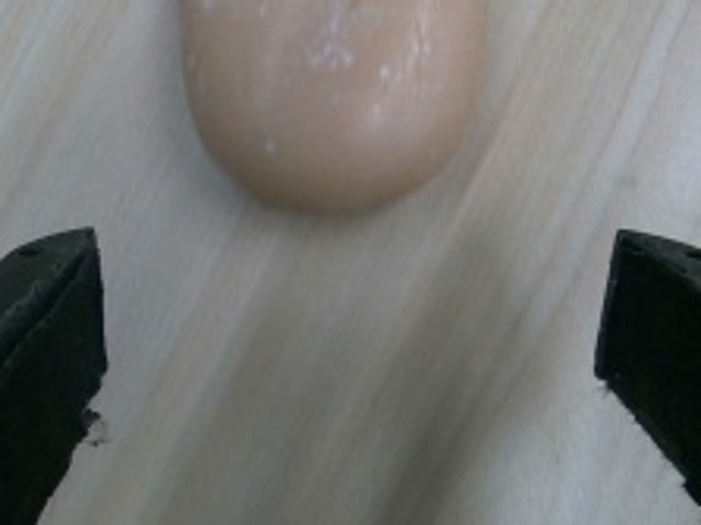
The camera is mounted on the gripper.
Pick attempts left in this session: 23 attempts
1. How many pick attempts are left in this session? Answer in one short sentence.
There are 23 attempts left.
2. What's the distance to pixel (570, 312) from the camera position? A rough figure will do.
The estimated depth of pixel (570, 312) from the camera is 14 cm.
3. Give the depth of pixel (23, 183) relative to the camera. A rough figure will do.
From the lens, pixel (23, 183) is about 14 cm away.
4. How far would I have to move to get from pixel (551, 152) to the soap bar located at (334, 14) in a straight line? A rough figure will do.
Taking depth into account, pixel (551, 152) and the soap bar located at (334, 14) are 5 cm apart.
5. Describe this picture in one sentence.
A smooth, shiny tan object with a rounded end lies on a pale wood-grain surface, with two black gripper fingers at the left and right edges.
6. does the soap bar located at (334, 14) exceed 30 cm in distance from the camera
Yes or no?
no
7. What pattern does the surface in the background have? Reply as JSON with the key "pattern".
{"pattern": "wood grain"}
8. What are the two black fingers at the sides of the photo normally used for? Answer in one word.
Gripping
